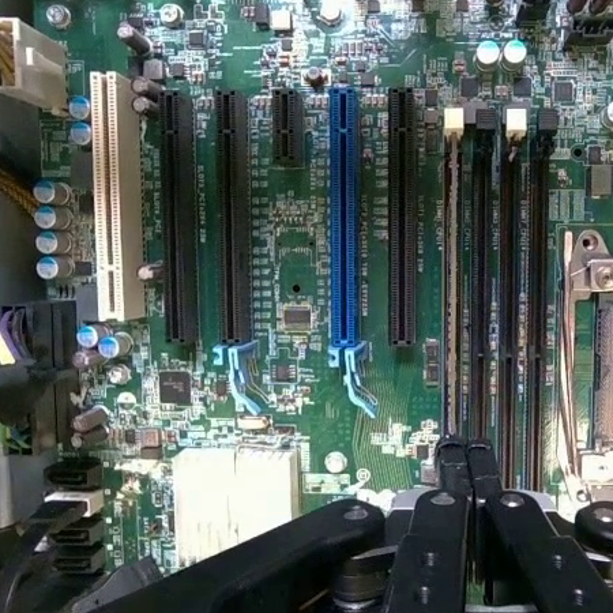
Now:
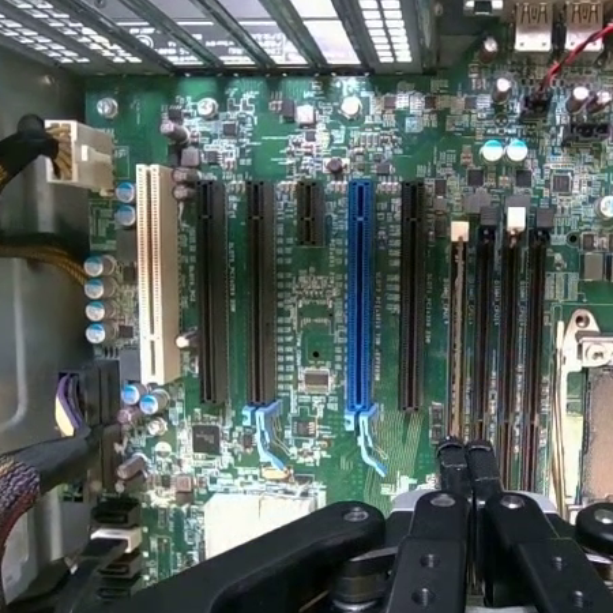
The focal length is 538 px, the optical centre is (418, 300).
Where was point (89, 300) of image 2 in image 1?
[39, 230]
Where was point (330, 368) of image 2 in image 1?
[312, 303]
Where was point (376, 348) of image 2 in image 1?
[363, 279]
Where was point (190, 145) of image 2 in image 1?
[152, 57]
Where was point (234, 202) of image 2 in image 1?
[204, 120]
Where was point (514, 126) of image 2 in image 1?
[510, 29]
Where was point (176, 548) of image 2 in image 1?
[143, 512]
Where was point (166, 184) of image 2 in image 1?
[125, 95]
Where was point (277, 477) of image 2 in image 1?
[254, 427]
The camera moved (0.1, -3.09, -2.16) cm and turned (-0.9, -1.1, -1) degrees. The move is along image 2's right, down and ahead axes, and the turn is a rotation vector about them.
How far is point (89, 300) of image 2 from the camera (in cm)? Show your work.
Same point in image 1: (39, 230)
Lens distortion: small
Without the rotation = (39, 230) rotated by (0.9, 1.1, 1) degrees = (55, 216)
Disparity in y = 216 − 300 = -84 px
Pixels from centre = 216 − 300 = -84 px
Depth = (focal length × move down − pixels from centre × move ahead) ÷ disparity = (538 × (-3.09) − (-84) × (-2.16)) ÷ (-84) = (-1662.42 − 181.44) ÷ (-84) = -1843.86 ÷ (-84) = 22.0 cm
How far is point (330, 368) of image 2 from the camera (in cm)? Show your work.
Same point in image 1: (312, 303)
Lens distortion: small
Without the rotation = (312, 303) rotated by (0.9, 1.1, 1) degrees = (323, 293)
Disparity in y = 293 − 368 = -75 px
Pixels from centre = 293 − 300 = -7 px
Depth = (focal length × move down − pixels from centre × move ahead) ÷ disparity = (538 × (-3.09) − (-7) × (-2.16)) ÷ (-75) = (-1662.42 − 15.12) ÷ (-75) = -1677.54 ÷ (-75) = 22.4 cm
